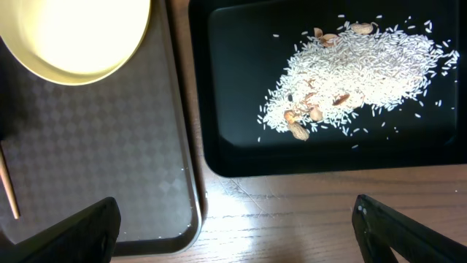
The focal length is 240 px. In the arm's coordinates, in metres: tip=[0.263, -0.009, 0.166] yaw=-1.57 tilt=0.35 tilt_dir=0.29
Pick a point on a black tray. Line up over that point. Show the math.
Black tray: pixel (242, 55)
Going straight down, the gripper lands at: (248, 147)
Error right in the image: about -0.008 m
Error up in the image: about 0.101 m
Image right, in the arm's axes = (cos(yaw), sin(yaw)) = (cos(-1.57), sin(-1.57)) = (0.001, -1.000)
Image up, in the arm's axes = (-sin(yaw), cos(yaw)) = (1.000, 0.001)
Move = error right * image right + error up * image up = -0.008 * (0.001, -1.000) + 0.101 * (1.000, 0.001) = (0.101, 0.008) m
New position = tip + move = (0.263, -0.009) + (0.101, 0.008) = (0.364, -0.001) m
Length of the move = sqrt(0.101^2 + 0.008^2) = 0.101 m
Lined up before moving (within 0.02 m)? 0.101 >= 0.02, so no
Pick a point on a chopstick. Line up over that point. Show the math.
Chopstick: pixel (15, 214)
Going straight down, the gripper lands at: (248, 147)
Error right in the image: about -0.309 m
Error up in the image: about -0.099 m
Image right, in the arm's axes = (cos(yaw), sin(yaw)) = (cos(-1.57), sin(-1.57)) = (0.001, -1.000)
Image up, in the arm's axes = (-sin(yaw), cos(yaw)) = (1.000, 0.001)
Move = error right * image right + error up * image up = -0.309 * (0.001, -1.000) + (-0.099) * (1.000, 0.001) = (-0.099, 0.309) m
New position = tip + move = (0.263, -0.009) + (-0.099, 0.309) = (0.164, 0.300) m
Length of the move = sqrt((-0.099)^2 + 0.309^2) = 0.324 m
Lined up before moving (within 0.02 m)? 0.324 >= 0.02, so no
